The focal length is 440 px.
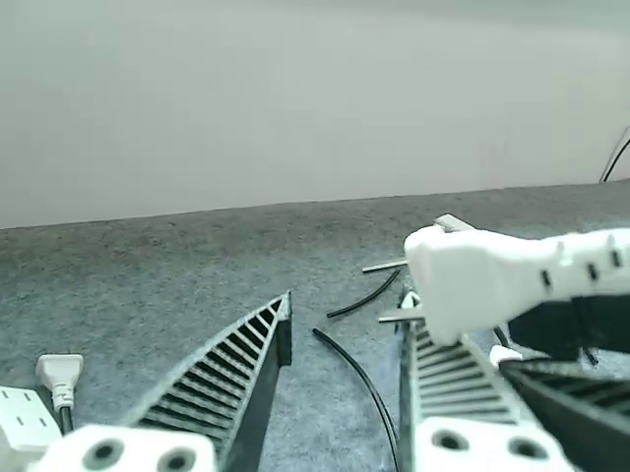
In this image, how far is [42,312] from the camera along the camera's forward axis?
12.09 inches

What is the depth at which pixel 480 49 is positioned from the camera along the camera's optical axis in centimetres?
47.5

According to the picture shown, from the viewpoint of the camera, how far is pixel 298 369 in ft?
0.93

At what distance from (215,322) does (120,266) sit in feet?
0.35

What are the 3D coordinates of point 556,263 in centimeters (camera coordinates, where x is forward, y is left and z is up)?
(8.7, -4.7, -0.5)

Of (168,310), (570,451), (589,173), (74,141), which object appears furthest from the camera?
(589,173)

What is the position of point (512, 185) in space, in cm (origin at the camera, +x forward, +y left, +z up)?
(59.7, -26.5, 7.1)

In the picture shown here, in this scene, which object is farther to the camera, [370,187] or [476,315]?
[370,187]

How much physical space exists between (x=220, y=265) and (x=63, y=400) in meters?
0.17

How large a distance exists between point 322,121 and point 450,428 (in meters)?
0.41

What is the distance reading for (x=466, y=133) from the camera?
1.736ft

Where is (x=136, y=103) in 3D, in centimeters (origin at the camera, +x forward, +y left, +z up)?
(39.4, 15.7, 11.9)

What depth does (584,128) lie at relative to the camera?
58.4cm

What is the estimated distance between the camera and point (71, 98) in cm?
37.5

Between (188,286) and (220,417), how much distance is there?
0.27 meters

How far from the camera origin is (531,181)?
60.4 cm

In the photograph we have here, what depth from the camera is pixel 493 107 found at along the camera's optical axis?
1.711 ft

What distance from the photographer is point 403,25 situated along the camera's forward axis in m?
0.43

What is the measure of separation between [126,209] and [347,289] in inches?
9.32

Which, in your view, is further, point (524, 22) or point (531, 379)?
point (524, 22)

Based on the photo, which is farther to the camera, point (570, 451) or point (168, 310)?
point (168, 310)

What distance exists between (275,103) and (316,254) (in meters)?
0.15

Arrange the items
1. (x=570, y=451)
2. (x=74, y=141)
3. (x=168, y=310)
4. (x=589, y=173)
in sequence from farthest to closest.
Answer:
1. (x=589, y=173)
2. (x=74, y=141)
3. (x=168, y=310)
4. (x=570, y=451)
